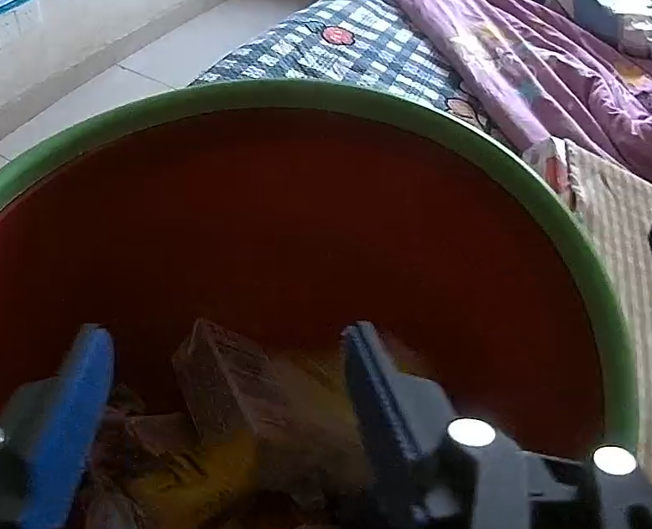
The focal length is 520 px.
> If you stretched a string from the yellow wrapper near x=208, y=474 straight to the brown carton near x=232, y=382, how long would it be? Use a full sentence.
The vector from the yellow wrapper near x=208, y=474 to the brown carton near x=232, y=382 has a length of 52 millimetres.
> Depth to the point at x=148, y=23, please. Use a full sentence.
In this image, the depth of the point at x=148, y=23 is roughly 1747 millimetres.
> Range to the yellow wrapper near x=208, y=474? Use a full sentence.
The distance between the camera and the yellow wrapper near x=208, y=474 comes out to 243 millimetres.
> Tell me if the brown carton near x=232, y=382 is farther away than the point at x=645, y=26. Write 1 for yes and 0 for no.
0
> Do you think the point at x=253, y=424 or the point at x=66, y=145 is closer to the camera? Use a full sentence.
Of the point at x=66, y=145 and the point at x=253, y=424, the one nearer the lens is the point at x=66, y=145.
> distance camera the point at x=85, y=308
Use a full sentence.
The estimated depth of the point at x=85, y=308 from the camera is 224 millimetres.
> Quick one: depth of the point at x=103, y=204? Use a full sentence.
The range from the camera to the point at x=103, y=204 is 201 millimetres.
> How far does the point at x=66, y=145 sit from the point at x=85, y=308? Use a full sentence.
Taking depth into account, the point at x=85, y=308 and the point at x=66, y=145 are 85 millimetres apart.
